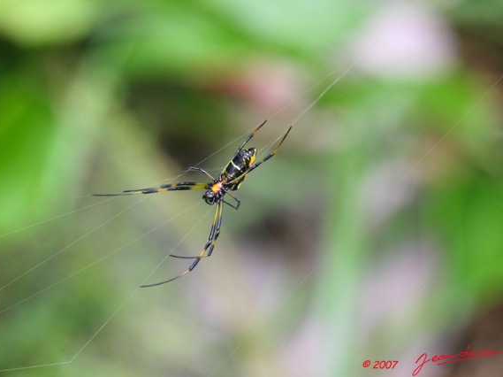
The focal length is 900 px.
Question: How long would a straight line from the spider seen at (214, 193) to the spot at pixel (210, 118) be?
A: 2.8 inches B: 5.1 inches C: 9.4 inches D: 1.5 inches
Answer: D

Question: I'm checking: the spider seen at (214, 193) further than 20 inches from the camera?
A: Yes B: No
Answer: B

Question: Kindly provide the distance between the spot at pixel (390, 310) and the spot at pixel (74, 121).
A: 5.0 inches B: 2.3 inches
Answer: A

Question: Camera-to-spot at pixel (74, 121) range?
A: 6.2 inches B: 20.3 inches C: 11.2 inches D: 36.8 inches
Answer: C

